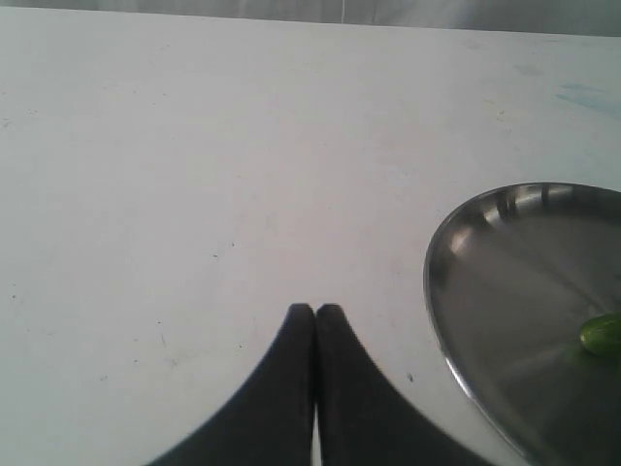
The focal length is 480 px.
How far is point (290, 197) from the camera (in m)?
0.371
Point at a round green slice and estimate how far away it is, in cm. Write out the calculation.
Location: (600, 332)
Endpoints: (600, 316), (600, 355)
Span in the image = 355 - 316 = 39 px
Physical span ≈ 2.2 cm
Distance = focal length · physical span / span in the image = 480 · 2.2 / 39 = 27.1 cm
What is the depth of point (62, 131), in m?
0.423
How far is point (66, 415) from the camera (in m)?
0.232
